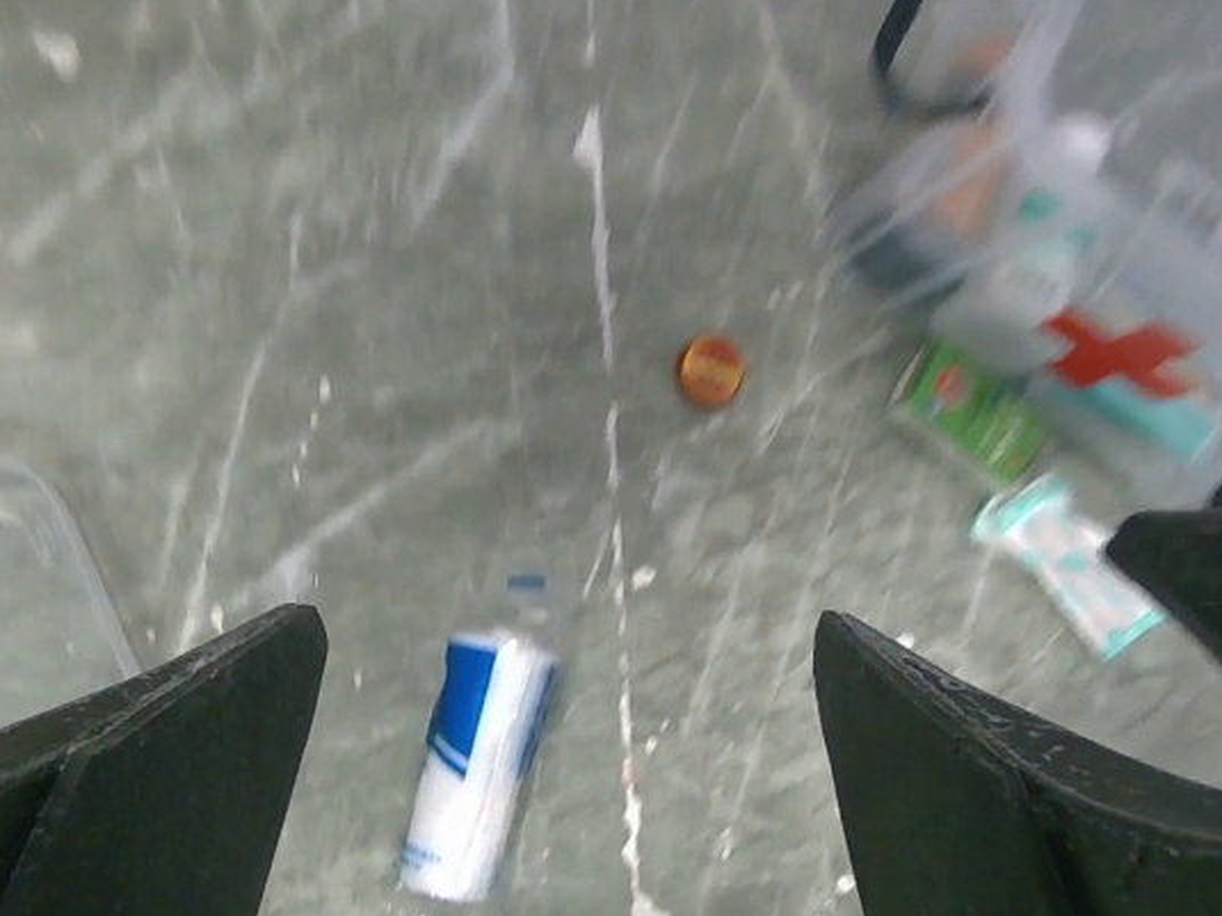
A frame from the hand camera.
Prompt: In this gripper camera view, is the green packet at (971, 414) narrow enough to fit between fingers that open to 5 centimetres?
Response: yep

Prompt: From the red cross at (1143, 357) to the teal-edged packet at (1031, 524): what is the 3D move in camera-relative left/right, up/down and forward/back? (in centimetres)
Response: left: 1.5 centimetres, down: 5.8 centimetres, forward: 5.1 centimetres

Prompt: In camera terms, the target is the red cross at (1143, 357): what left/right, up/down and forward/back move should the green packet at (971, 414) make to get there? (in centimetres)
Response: right: 4.5 centimetres, up: 1.6 centimetres, back: 3.8 centimetres

